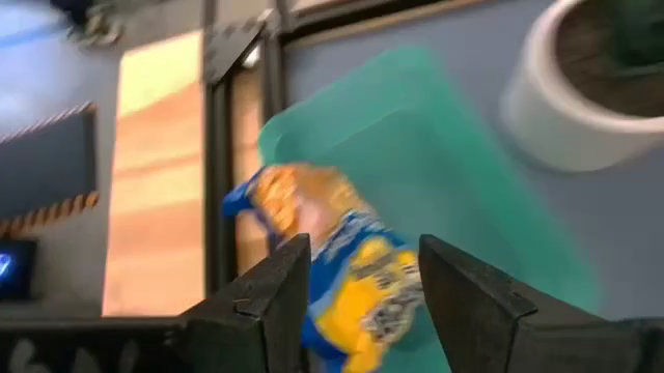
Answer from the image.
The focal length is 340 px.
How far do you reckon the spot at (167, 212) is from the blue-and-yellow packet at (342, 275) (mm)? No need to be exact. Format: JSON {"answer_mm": 222}
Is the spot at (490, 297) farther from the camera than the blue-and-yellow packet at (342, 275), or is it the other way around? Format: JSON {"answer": "blue-and-yellow packet at (342, 275)"}
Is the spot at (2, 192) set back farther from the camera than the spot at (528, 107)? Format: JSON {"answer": true}
